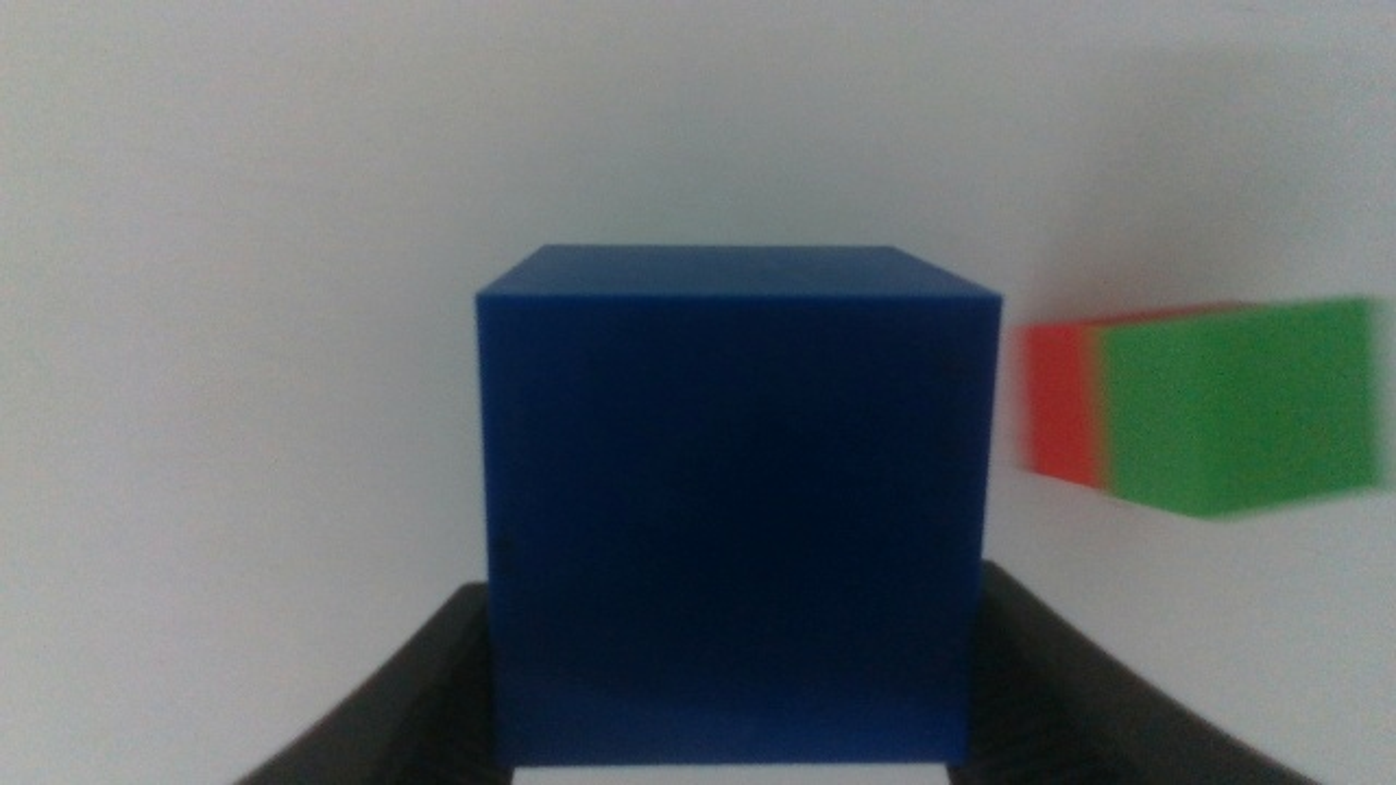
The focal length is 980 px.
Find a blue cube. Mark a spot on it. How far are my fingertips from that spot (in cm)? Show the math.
Where the fingertips would meet: at (739, 634), depth ≈ 11.9 cm
Blue cube: at (731, 502), depth ≈ 10.5 cm
Ahead = object depth − fingertip depth = 10.5 − 11.9 = -1.4 cm
Right of the fingertips ≈ -0.1 cm
Down from the fingertips ≈ -1.7 cm
Total distance = √(ahead² + right² + down²) = √((-1.4)² + (-0.1)² + (-1.7)²) = 2.2 cm
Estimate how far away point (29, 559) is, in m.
0.308
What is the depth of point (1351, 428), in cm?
24.0
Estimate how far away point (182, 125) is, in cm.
30.1
